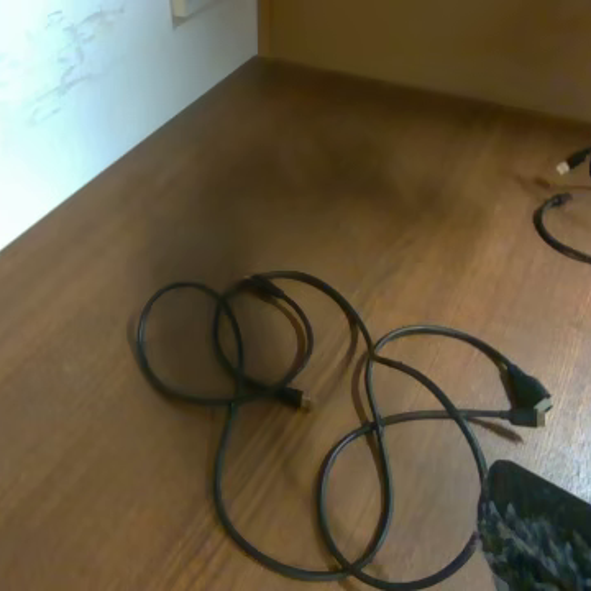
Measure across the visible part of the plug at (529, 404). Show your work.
True span ~ 4.7 cm
Edge pixels: (526, 373), (532, 425)
Span in the image = sqrt((532 - 526)**2 + (425 - 373)**2) = 52 px
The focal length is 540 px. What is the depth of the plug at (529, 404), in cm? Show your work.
Depth = focal length * true span / span in the image = 540 * 4.7 / 52 = 48.8 cm
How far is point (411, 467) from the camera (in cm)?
42.9
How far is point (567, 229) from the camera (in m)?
0.615
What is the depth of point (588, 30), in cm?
71.4
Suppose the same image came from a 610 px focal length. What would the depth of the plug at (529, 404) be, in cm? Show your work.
Depth = focal length * true span / span in the image = 610 * 4.7 / 52 = 55.1 cm
